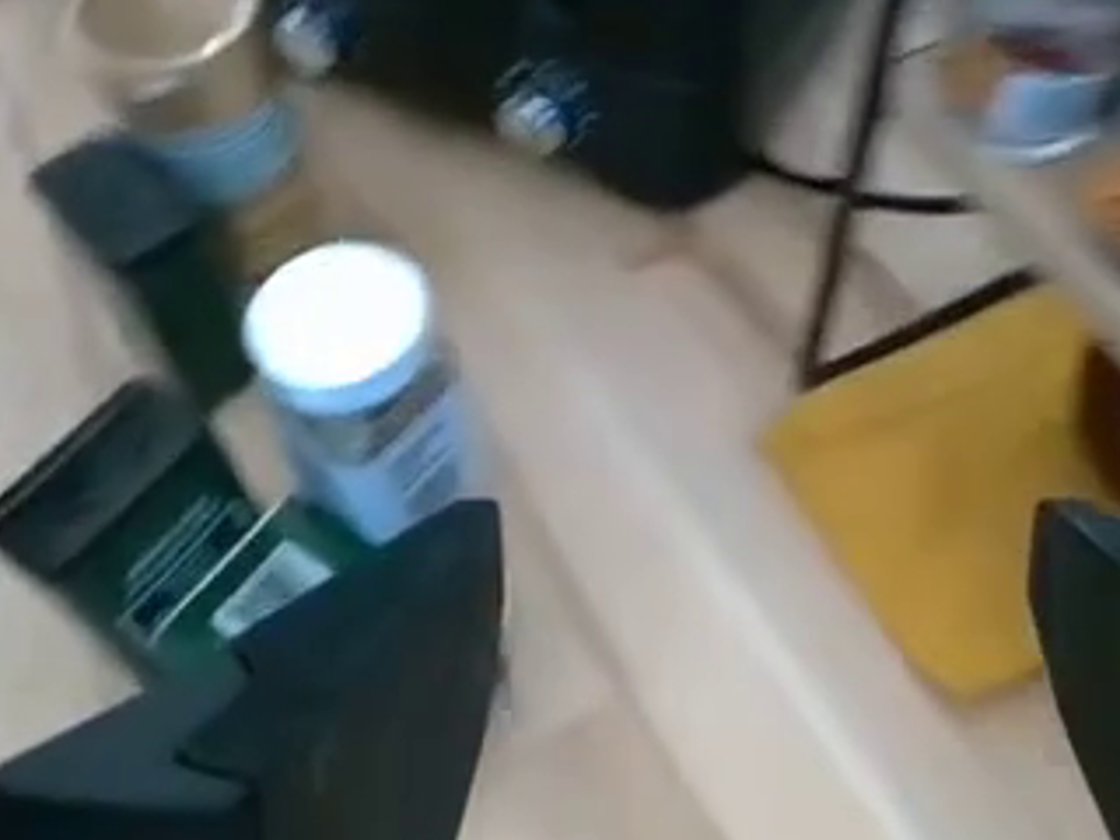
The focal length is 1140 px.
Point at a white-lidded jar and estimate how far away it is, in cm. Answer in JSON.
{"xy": [341, 320], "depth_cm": 29.1}
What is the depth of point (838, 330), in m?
0.428
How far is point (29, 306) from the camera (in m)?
0.422
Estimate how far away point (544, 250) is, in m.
0.447
